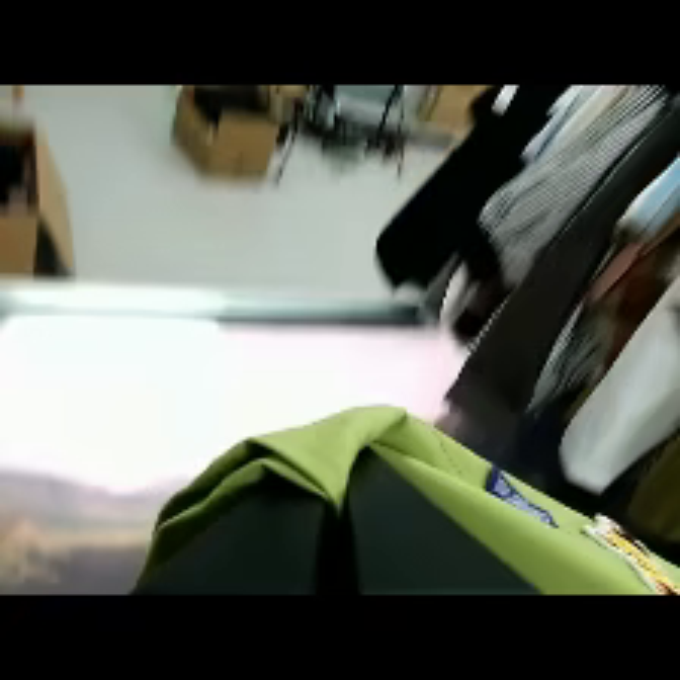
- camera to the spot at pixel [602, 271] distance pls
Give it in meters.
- Looks like 0.981 m.
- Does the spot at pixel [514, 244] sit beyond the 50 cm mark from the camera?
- yes
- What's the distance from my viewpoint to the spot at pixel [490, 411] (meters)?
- That's 1.129 m.
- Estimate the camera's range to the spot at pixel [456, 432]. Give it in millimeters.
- 1102 mm from the camera.
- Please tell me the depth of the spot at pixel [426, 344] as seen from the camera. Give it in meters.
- About 1.269 m from the camera.
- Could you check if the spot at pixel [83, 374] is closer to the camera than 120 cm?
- yes
